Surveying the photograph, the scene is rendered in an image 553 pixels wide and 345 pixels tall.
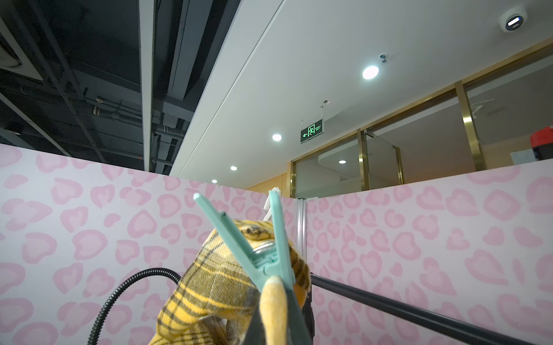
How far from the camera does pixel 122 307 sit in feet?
1.684

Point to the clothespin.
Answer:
(263, 247)

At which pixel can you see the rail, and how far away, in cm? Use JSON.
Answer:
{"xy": [418, 310], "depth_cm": 24.6}

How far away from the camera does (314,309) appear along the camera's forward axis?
736 millimetres

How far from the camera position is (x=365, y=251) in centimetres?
62.5

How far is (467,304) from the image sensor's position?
42.3cm

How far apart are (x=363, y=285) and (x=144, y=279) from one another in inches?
25.84

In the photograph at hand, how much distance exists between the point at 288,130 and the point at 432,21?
1537 millimetres

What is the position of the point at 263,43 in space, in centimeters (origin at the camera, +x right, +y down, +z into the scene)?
(-8.1, -87.2, 138.9)

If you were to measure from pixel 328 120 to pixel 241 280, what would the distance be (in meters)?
2.286

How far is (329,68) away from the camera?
1.555 meters

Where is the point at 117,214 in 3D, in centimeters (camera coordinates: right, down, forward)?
(-44.3, 10.9, 54.6)

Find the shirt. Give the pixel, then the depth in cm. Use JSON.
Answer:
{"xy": [216, 284], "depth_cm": 12.1}

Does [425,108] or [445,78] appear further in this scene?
[425,108]

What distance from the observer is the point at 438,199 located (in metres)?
0.493

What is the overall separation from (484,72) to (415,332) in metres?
1.922

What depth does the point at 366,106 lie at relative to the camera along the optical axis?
6.371 feet

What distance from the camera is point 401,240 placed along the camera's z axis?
1.796 feet

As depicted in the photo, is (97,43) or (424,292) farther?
(97,43)

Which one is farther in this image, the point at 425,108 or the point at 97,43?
the point at 97,43
